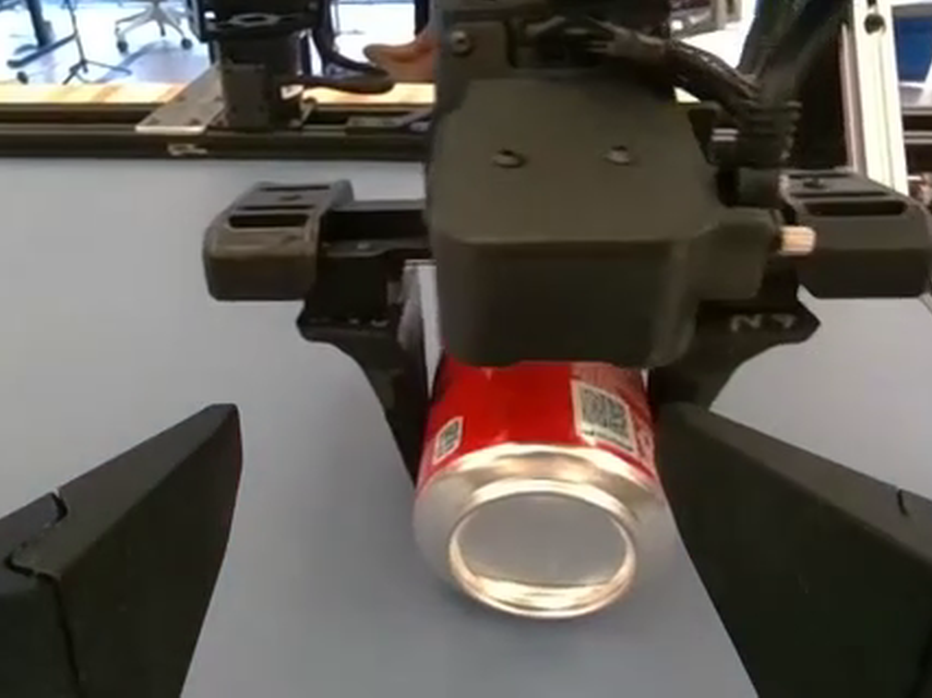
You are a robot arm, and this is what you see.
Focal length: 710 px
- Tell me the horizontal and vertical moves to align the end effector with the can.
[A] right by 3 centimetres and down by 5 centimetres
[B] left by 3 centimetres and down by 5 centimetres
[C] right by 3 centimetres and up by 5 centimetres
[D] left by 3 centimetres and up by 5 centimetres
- A
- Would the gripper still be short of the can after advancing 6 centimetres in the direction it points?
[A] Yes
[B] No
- B
